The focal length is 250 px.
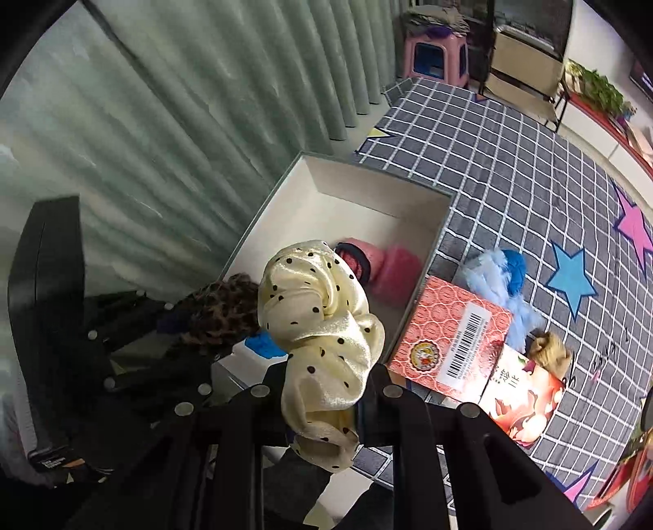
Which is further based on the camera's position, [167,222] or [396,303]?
[167,222]

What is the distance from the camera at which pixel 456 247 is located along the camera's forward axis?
0.322m

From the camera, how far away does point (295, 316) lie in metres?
0.090

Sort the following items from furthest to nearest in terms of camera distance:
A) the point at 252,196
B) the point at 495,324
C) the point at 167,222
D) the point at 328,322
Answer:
the point at 252,196 → the point at 167,222 → the point at 495,324 → the point at 328,322

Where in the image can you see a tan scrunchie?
(551, 351)

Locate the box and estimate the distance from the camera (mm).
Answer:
(355, 204), 371 mm

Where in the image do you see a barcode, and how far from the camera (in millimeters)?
(453, 338), 159 millimeters

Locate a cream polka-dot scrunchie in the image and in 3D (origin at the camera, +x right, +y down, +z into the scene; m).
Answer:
(318, 322), at (-0.004, 0.016, 0.088)

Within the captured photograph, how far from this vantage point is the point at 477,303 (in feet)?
0.530

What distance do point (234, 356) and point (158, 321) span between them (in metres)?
0.175

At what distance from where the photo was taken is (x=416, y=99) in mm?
417

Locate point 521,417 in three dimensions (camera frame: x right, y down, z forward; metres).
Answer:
(0.214, 0.155, 0.185)

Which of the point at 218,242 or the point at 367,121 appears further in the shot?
the point at 367,121

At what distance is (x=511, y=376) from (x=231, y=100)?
882mm

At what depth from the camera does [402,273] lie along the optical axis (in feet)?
0.974

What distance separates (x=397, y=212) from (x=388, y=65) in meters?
1.324

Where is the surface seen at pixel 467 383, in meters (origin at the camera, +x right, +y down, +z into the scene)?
(0.098, 0.075, 0.147)

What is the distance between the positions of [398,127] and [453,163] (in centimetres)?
12.8

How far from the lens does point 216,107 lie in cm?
55.7

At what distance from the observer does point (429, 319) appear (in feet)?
0.550

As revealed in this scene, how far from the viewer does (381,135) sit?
40.7cm
